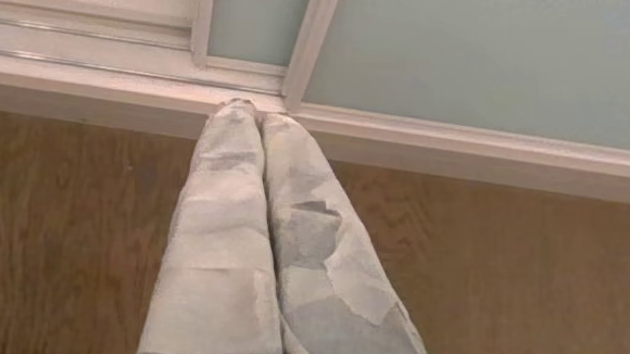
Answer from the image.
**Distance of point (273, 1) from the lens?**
647 millimetres

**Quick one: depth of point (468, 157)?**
799 millimetres

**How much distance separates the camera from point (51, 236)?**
693 millimetres

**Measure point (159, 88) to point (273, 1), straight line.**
160 millimetres

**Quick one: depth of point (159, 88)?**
719 millimetres

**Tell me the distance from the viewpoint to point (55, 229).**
697 millimetres

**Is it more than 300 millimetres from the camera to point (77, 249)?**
yes

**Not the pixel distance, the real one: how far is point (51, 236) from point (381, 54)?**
375 millimetres

